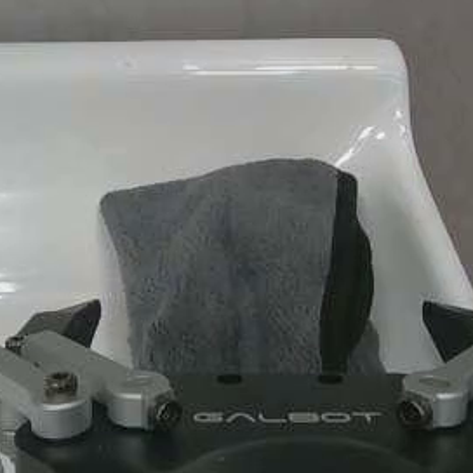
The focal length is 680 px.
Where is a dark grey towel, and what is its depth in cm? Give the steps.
Location: (244, 258)
Edge pixels: (125, 286), (369, 261)
Apparent size = sqrt((369 - 125)**2 + (286 - 261)**2) = 245 px
True size ~ 8.4 cm
Depth = focal length * true size / apparent size = 680 * 8.4 / 245 = 23.3 cm
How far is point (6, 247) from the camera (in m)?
0.284
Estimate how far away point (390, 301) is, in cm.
25.5
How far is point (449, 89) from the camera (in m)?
0.358
